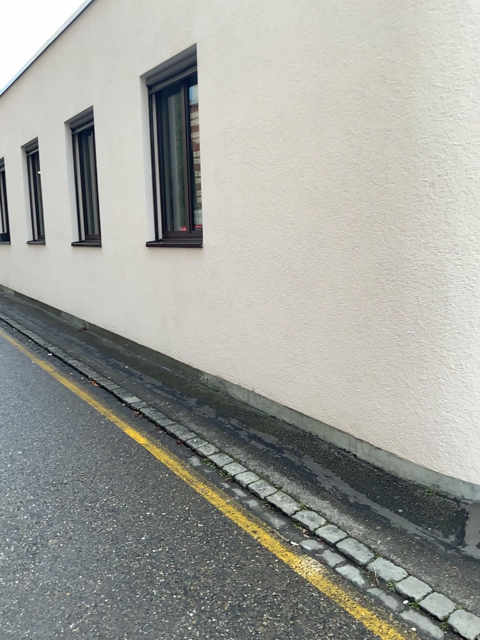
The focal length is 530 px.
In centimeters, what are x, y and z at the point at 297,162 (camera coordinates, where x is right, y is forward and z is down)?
(41, 369, -104)

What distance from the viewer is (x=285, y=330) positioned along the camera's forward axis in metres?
3.98

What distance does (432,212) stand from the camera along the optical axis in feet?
9.61

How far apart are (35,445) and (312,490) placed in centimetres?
197

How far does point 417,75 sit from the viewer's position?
2.89 meters

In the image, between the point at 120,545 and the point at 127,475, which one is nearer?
the point at 120,545

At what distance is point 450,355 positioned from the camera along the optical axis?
2.97 metres

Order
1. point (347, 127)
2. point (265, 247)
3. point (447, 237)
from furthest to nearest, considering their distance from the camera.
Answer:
point (265, 247)
point (347, 127)
point (447, 237)

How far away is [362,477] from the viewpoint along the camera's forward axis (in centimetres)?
331

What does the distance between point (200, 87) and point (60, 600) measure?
157 inches

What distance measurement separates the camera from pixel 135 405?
472 centimetres

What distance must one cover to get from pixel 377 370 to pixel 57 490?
2075 millimetres

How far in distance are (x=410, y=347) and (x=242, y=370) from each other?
170 centimetres

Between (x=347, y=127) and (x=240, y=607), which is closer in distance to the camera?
(x=240, y=607)

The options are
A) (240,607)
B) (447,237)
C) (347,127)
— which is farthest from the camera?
(347,127)

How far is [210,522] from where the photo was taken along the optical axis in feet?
9.51

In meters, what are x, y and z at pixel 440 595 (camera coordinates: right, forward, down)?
(0.88, 2.34, 1.24)

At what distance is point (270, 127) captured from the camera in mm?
3893

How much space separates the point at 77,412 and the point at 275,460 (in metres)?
1.83

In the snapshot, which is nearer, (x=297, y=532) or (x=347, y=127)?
(x=297, y=532)

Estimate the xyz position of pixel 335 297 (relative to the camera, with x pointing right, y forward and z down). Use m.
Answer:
(0.64, 3.54, -0.10)

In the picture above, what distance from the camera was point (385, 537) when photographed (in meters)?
2.76

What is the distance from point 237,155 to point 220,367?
1.84 metres
